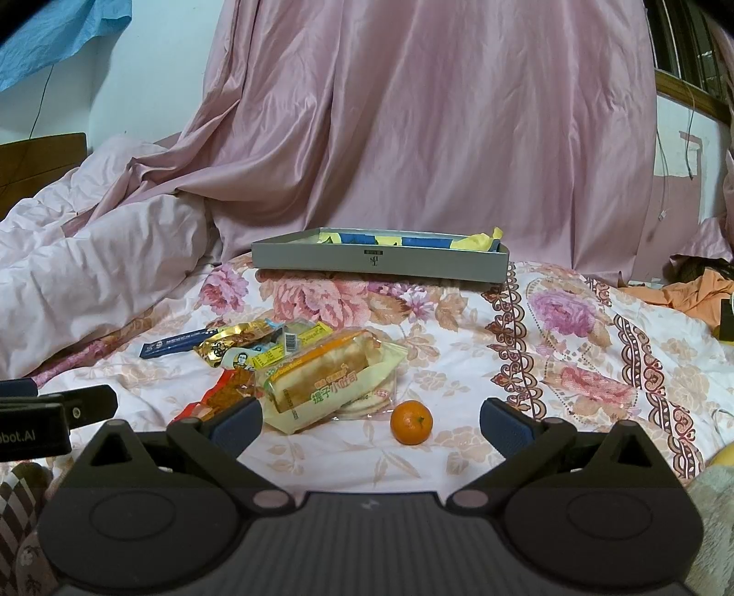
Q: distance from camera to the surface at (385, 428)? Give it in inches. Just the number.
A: 11.2
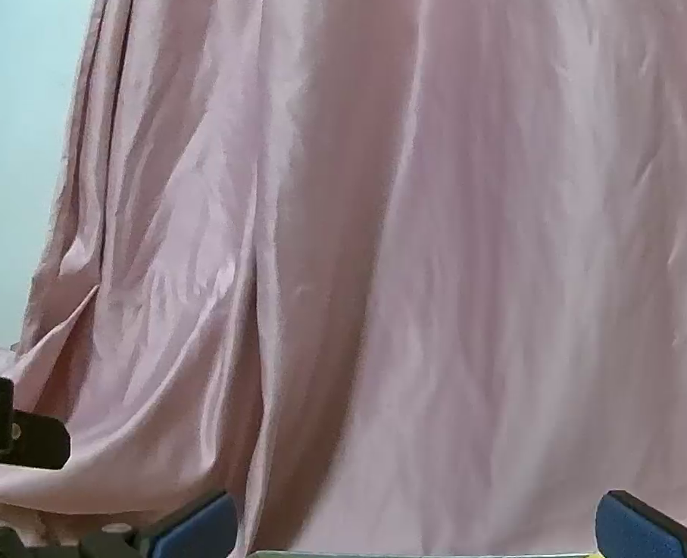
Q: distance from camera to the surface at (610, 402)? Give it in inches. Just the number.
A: 17.6
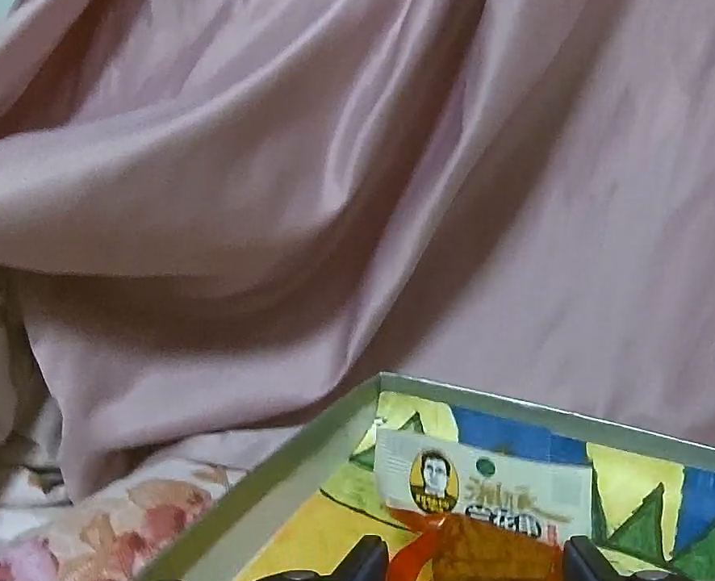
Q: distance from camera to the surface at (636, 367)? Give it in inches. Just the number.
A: 14.6
